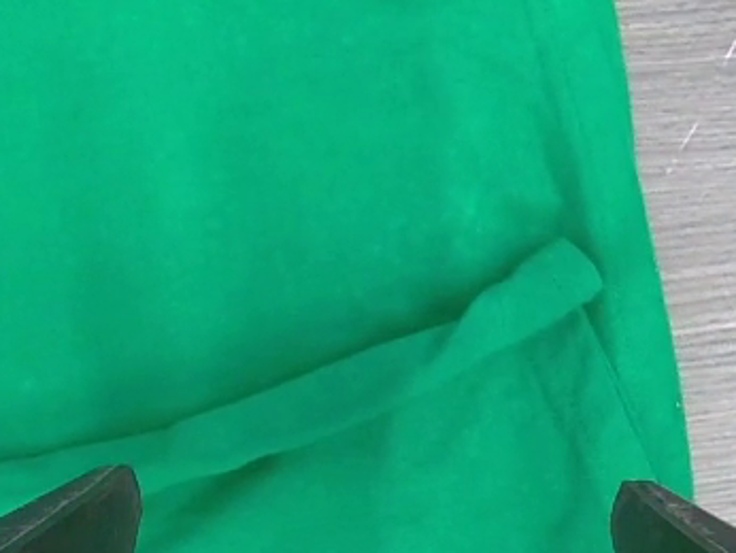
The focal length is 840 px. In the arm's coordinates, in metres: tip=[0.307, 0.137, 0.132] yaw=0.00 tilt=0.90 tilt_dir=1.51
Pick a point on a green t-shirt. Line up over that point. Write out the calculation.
Green t-shirt: pixel (235, 194)
Going straight down, the gripper lands at: (349, 464)
Gap right in the picture ≈ -0.037 m
Gap up in the picture ≈ 0.084 m
Picture right, in the arm's axes = (cos(yaw), sin(yaw)) = (cos(0.00), sin(0.00)) = (1.000, 0.000)
Picture up, in the arm's axes = (-sin(yaw), cos(yaw)) = (0.000, 1.000)
Move = gap right × picture right + gap up × picture up = -0.037 × (1.000, 0.000) + 0.084 × (0.000, 1.000) = (-0.037, 0.084) m
New position = tip + move = (0.307, 0.137) + (-0.037, 0.084) = (0.270, 0.221) m
Distance to move = √((-0.037)² + 0.084²) = 0.092 m
Already lined up (within 0.02 m)? 0.092 ≥ 0.02, so no
